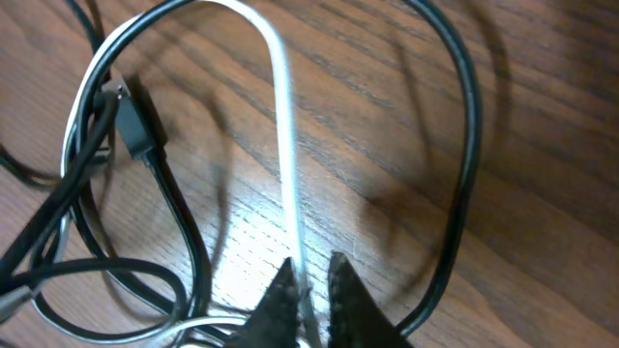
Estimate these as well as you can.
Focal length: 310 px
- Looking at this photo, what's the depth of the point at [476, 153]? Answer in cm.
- 11.6 centimeters
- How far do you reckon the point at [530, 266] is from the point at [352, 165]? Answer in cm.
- 7.5 centimeters
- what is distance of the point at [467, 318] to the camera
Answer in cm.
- 12.0 centimeters
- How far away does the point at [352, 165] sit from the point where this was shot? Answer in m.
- 0.129 meters
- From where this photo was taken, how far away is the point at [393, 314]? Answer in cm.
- 12.7 centimeters
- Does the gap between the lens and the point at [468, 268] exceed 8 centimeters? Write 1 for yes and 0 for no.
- 1
